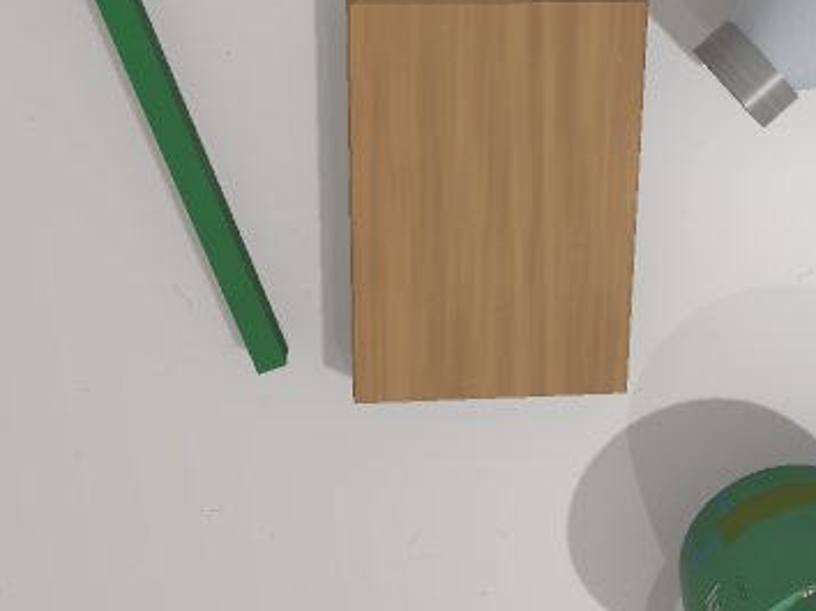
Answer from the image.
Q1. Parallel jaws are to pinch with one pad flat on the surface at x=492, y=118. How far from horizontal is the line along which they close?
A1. 90 degrees.

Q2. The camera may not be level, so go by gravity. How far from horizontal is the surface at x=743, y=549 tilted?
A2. 85 degrees.

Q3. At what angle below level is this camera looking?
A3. 65 degrees.

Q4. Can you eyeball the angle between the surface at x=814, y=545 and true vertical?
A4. 3 degrees.

